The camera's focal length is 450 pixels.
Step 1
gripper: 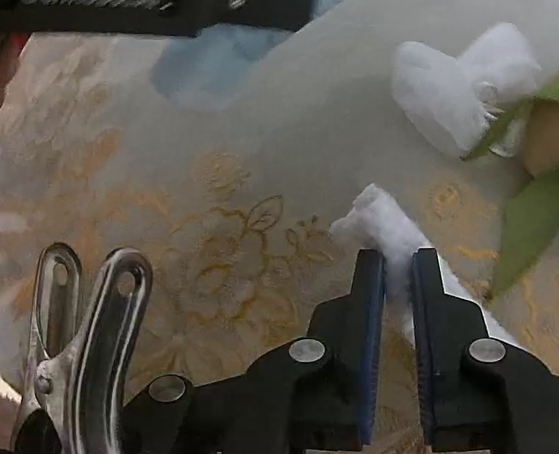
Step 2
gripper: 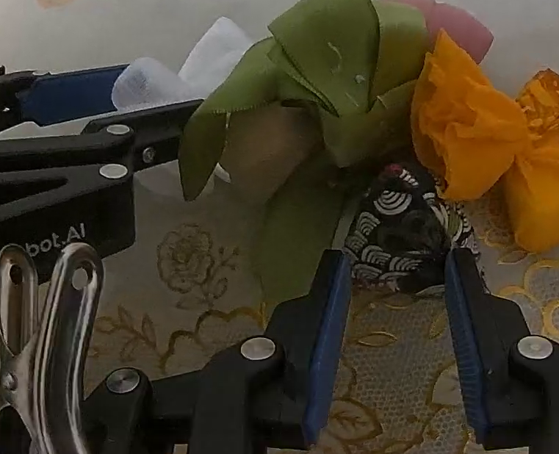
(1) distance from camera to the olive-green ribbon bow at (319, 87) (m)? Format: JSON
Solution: {"result_m": 0.107}
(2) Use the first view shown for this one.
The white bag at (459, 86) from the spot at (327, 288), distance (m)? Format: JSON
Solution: {"result_m": 0.105}
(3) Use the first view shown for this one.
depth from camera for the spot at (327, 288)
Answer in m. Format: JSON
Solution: {"result_m": 0.193}
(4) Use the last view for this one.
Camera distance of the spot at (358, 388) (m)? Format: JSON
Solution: {"result_m": 0.142}
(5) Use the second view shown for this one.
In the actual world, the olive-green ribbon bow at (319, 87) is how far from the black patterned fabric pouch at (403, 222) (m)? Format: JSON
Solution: {"result_m": 0.041}
